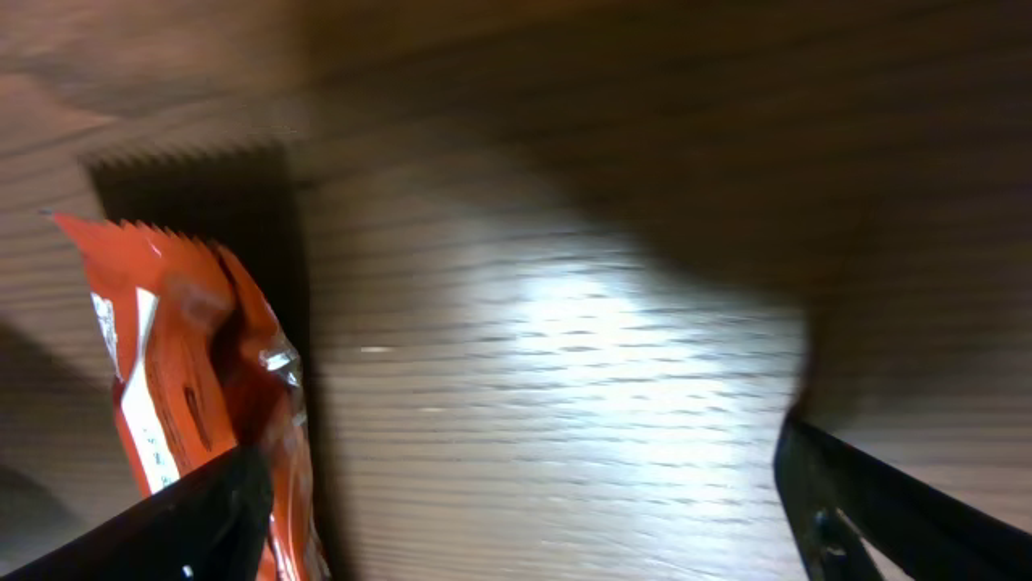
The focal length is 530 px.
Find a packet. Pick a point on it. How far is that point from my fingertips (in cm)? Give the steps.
Where the fingertips would meet: at (510, 480), depth ≈ 9.5 cm
Packet: at (210, 396), depth ≈ 9.8 cm
Forward = object depth - fingertip depth = 9.8 - 9.5 = 0.3 cm
Right of the fingertips ≈ -5.6 cm
Down from the fingertips ≈ -1.5 cm
Distance = √(forward² + right² + down²) = √(0.3² + (-5.6)² + (-1.5)²) = 5.8 cm
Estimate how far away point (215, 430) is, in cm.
9.9
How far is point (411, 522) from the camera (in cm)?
13.1
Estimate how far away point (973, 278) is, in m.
0.075
